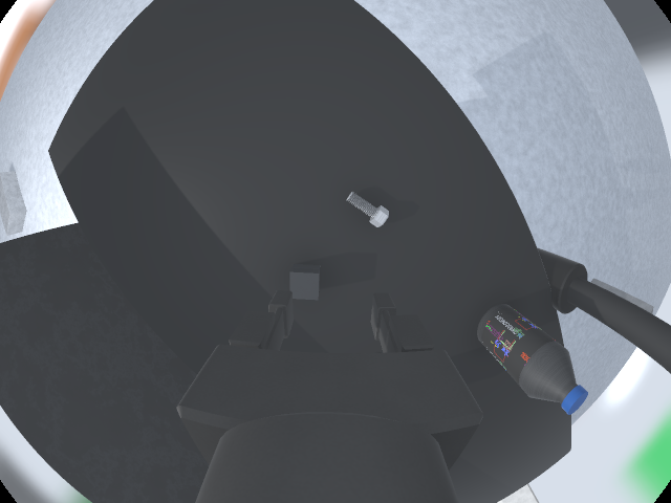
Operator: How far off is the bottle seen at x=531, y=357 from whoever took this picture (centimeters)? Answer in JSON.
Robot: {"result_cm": 19.8}
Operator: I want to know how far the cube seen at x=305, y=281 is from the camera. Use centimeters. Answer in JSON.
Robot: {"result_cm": 25.5}
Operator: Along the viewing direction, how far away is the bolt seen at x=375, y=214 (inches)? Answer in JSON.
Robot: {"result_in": 10.0}
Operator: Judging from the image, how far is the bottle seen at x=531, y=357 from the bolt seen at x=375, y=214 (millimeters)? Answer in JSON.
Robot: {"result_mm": 235}
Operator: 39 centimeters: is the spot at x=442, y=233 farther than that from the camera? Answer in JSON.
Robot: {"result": false}
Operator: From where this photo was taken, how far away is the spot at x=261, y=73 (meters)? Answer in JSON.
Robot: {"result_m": 0.229}
